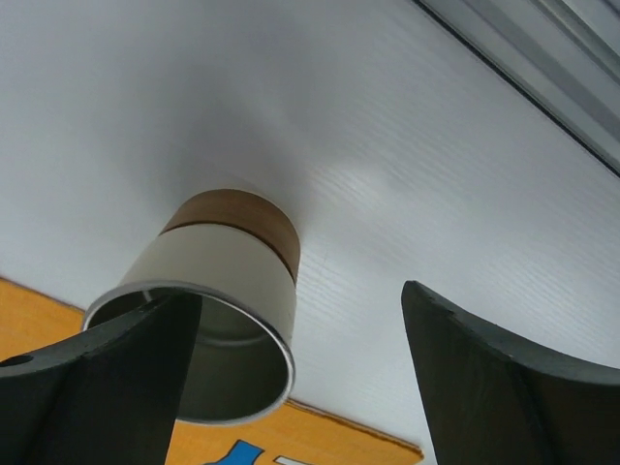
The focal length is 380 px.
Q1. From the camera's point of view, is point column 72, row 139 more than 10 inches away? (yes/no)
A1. no

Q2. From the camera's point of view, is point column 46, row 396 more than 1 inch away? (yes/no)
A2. yes

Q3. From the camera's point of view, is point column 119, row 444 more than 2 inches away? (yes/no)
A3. yes

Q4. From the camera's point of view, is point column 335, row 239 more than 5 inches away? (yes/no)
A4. yes

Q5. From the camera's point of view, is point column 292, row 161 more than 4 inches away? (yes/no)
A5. yes

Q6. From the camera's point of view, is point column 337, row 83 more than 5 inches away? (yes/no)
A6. yes

